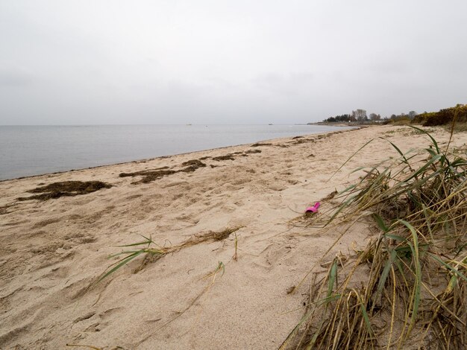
What distance is there between the grass growing in sand @ [160, 250] and the green grass blade @ [121, 264]?
[A] 0.9 ft
[B] 1.4 ft
[B]
closest to cam between the grass growing in sand @ [160, 250] and the green grass blade @ [121, 264]?
[A] the grass growing in sand
[B] the green grass blade
[B]
Give the depth of the spot at [460, 298] relative to the camera.
[A] 2.0 ft
[B] 2.9 ft
[C] 4.1 ft
[C]
